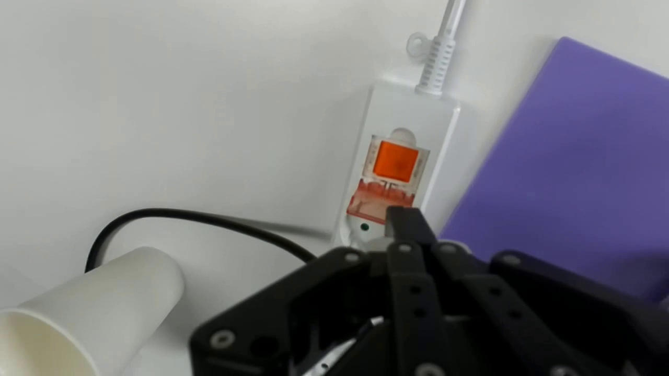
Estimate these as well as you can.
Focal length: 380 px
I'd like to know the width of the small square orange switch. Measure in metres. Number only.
0.021

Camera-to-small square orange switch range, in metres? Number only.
0.216

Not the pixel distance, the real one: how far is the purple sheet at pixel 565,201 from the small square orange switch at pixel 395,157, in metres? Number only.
0.112

